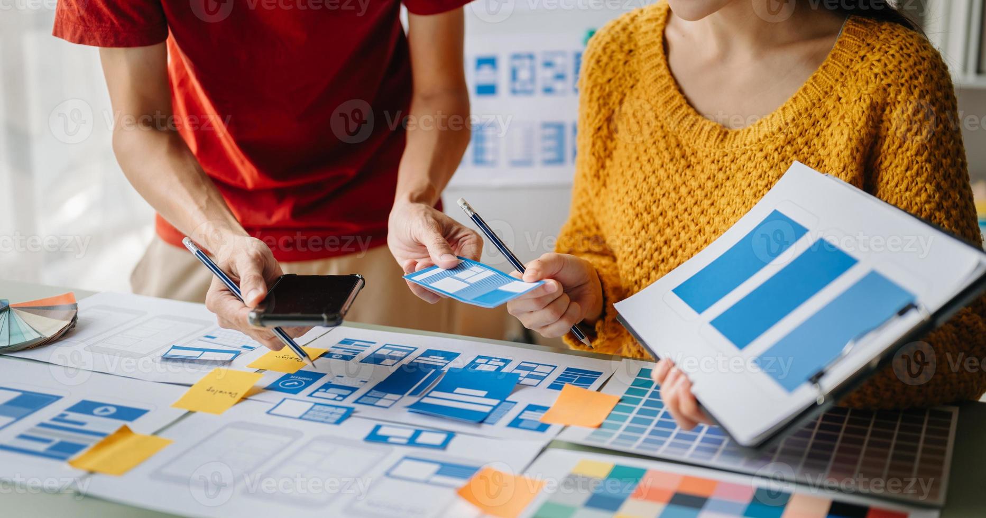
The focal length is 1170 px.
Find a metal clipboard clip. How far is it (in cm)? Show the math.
Pixel: (856, 340)
Edges: (811, 385), (919, 303)
Size in the image = √((919 - 811)² + (385 - 303)²) = 136 px
Real size ≈ 9.9 cm
Distance from the camera = focal length · real size / size in the image = 1170 · 9.9 / 136 = 85.2 cm
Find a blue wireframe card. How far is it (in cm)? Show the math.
Pixel: (472, 283)
Edges: (404, 275), (542, 283)
Size in the image = √((542 - 404)² + (283 - 275)²) = 138 px
Real size ≈ 12.7 cm
Distance from the camera = focal length · real size / size in the image = 1170 · 12.7 / 138 = 107.7 cm
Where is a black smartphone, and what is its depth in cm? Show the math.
Pixel: (307, 301)
Edges: (249, 314), (362, 288)
Size in the image = √((362 - 249)² + (314 - 288)²) = 116 px
Real size ≈ 10.4 cm
Distance from the camera = focal length · real size / size in the image = 1170 · 10.4 / 116 = 104.9 cm
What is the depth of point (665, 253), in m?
1.22
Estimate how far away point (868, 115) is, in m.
1.13
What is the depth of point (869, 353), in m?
0.85
